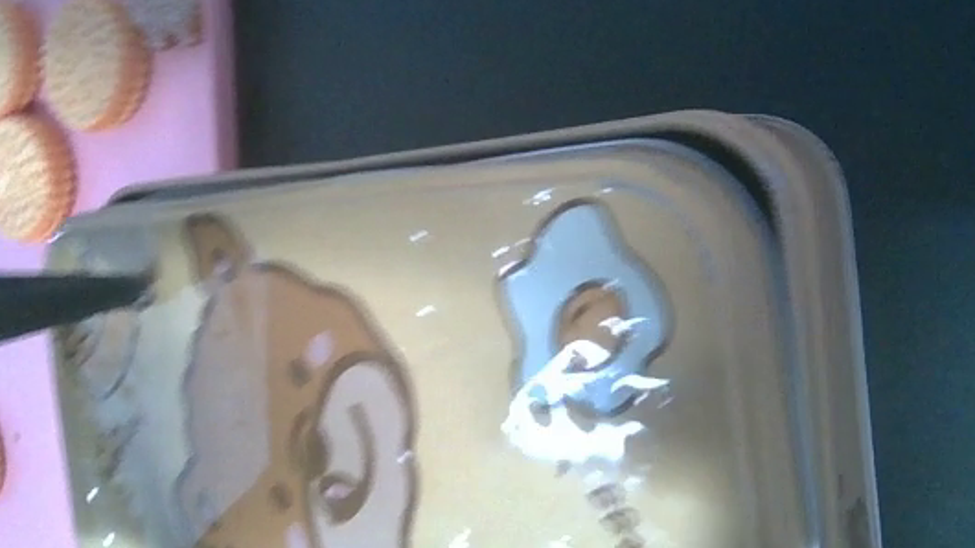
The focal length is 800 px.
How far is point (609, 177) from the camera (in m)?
0.12
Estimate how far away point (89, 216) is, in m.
0.19
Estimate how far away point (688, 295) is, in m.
0.11
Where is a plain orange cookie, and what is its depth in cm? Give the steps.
Location: (28, 160)
Endpoints: (27, 114), (27, 241)
Apparent span = 241 - 114 = 127 px
True span ≈ 4.7 cm
Distance = focal length · true span / apparent span = 800 · 4.7 / 127 = 29.6 cm
